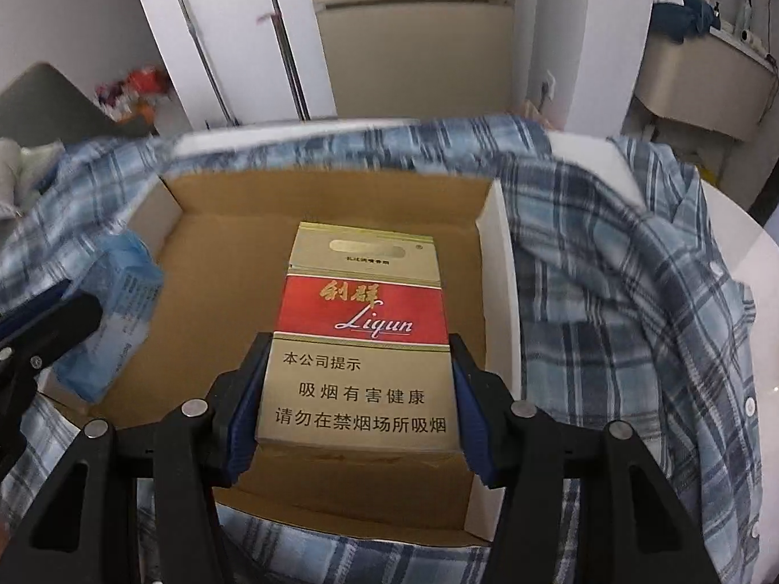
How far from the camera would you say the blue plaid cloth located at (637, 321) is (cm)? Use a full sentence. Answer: The camera sees the blue plaid cloth located at (637, 321) at a depth of 14.9 centimetres.
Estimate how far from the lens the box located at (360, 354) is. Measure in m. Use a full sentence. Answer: Relative to the camera, the box located at (360, 354) sits at a depth of 0.101 metres.
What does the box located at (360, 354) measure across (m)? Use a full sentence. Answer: The breadth of the box located at (360, 354) is about 0.054 metres.
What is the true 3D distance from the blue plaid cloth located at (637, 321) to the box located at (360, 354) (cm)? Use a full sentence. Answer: In the real scene, the blue plaid cloth located at (637, 321) and the box located at (360, 354) are separated by 16.7 centimetres, point to point.
